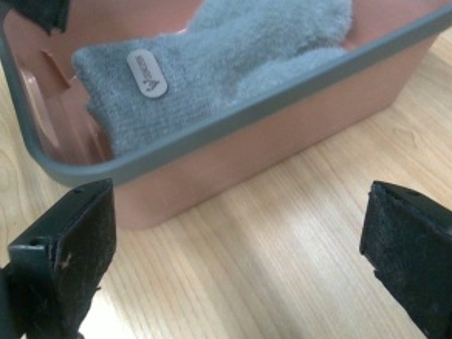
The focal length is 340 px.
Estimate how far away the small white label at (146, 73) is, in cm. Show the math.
Real size ≈ 1.7 cm
Endpoints: (134, 79), (160, 68)
Apparent size = √((160 - 134)² + (79 - 68)²) = 28 px
Depth = focal length × real size / apparent size = 340 × 1.7 / 28 = 20.6 cm
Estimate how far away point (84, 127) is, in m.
0.27
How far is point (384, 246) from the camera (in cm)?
8.5
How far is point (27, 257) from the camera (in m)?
0.06
